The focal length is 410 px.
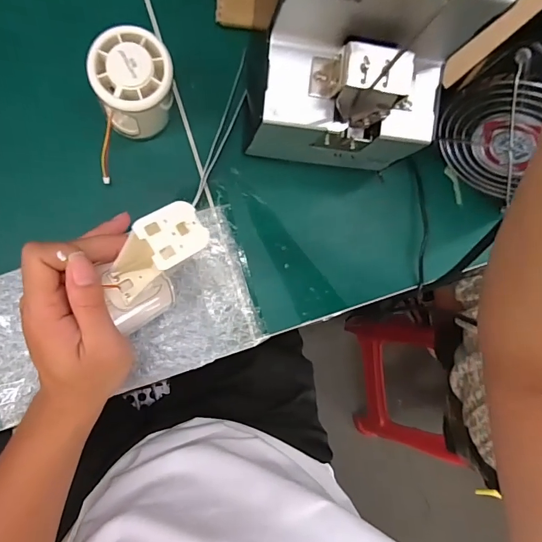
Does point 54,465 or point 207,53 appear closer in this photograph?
point 54,465

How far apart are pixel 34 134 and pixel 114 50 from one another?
4.06 inches

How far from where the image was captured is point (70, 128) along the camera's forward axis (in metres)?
0.336

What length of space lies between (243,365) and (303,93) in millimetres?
338

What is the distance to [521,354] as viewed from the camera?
0.826 ft

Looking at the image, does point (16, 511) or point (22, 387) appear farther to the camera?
point (22, 387)

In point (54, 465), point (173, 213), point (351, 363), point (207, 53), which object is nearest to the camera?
point (173, 213)

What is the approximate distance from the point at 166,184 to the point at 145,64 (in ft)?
0.293

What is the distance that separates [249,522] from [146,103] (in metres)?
0.311

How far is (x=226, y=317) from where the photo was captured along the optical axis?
0.347 meters

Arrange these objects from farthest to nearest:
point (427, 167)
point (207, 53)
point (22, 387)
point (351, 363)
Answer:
point (351, 363)
point (427, 167)
point (207, 53)
point (22, 387)

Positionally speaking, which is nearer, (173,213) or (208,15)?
(173,213)

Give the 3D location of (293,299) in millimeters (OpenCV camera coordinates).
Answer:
(17, 28, 363)

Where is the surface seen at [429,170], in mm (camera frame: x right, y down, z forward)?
(138, -86, 402)

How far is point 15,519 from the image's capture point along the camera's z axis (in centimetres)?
25.7

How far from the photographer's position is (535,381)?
0.832 feet

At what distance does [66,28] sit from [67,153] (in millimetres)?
97

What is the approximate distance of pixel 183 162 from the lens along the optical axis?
0.354 metres

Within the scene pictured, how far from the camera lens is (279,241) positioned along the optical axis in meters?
0.365

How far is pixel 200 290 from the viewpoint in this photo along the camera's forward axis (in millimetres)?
344

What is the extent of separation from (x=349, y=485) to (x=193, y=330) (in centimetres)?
67.9

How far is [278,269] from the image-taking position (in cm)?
36.3

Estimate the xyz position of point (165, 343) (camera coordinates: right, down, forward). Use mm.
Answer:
(-90, 63, 330)
